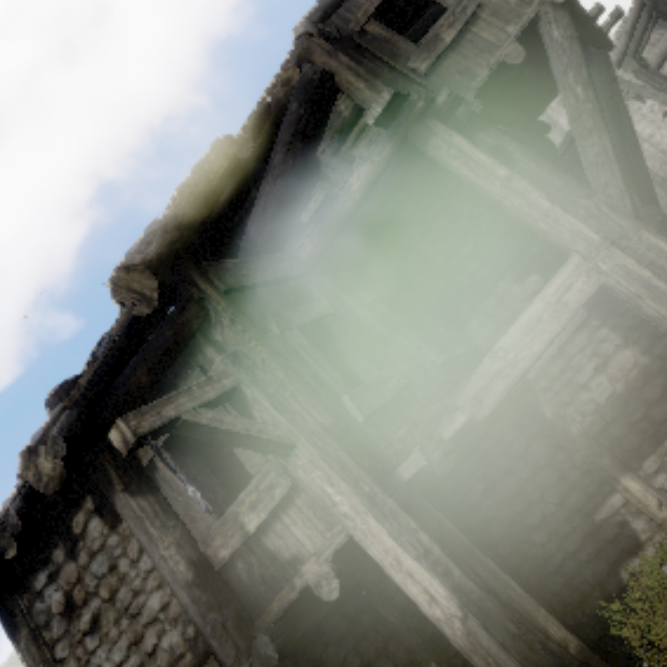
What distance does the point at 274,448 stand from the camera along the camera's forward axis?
605 cm

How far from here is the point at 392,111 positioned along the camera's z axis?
29.1ft

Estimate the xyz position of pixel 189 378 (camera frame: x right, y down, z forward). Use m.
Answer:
(-1.53, 0.43, 8.05)

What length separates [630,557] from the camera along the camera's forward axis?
11.2 metres

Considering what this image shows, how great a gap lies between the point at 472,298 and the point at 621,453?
8.97 feet

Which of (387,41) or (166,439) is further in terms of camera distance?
(387,41)

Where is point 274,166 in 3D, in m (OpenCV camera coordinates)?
(-0.79, -2.25, 9.85)

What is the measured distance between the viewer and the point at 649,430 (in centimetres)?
1073

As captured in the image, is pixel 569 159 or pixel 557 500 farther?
pixel 569 159

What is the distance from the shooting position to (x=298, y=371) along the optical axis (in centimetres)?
792

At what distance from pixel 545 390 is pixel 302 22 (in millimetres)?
6429

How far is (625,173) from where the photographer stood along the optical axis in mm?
10960

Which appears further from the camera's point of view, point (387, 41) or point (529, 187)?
point (387, 41)

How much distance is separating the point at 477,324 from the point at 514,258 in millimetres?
1115

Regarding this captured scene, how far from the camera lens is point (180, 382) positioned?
8.24m

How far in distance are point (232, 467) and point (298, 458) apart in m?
7.91

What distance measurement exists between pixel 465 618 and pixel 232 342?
10.8 feet

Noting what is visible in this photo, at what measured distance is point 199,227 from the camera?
9114 millimetres

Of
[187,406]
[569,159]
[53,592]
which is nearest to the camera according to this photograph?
[187,406]

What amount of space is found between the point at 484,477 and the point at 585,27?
23.5 ft

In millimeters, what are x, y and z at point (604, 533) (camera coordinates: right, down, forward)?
(3545, 2531, 11240)

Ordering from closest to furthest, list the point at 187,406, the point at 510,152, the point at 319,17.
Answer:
the point at 187,406 < the point at 510,152 < the point at 319,17

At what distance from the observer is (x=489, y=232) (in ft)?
36.7
